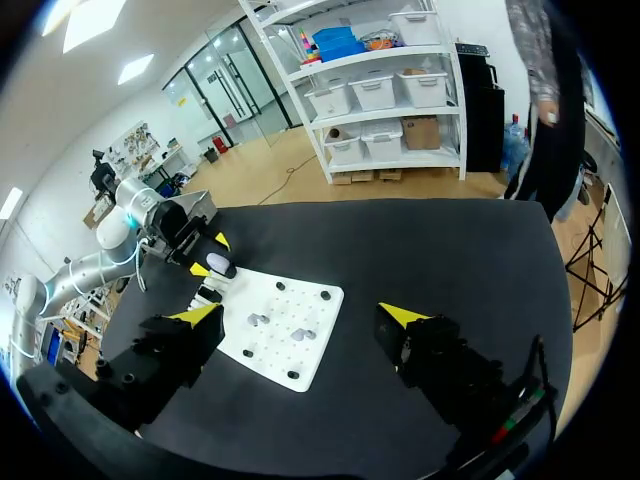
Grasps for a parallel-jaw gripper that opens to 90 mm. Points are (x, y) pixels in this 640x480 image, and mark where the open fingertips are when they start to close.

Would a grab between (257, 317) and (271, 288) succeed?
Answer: No

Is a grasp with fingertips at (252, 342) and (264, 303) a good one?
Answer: Yes

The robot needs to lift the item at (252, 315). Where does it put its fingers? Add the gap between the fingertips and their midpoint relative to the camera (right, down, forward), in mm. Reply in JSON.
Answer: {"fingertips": [[253, 338], [267, 307]], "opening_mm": 54, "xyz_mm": [-70, 134, 293]}

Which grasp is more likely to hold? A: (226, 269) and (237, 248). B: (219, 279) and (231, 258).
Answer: B

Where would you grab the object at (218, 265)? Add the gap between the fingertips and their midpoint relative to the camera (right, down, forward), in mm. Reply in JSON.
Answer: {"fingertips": [[218, 279], [228, 257]], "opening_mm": 50, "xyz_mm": [-158, 67, 378]}

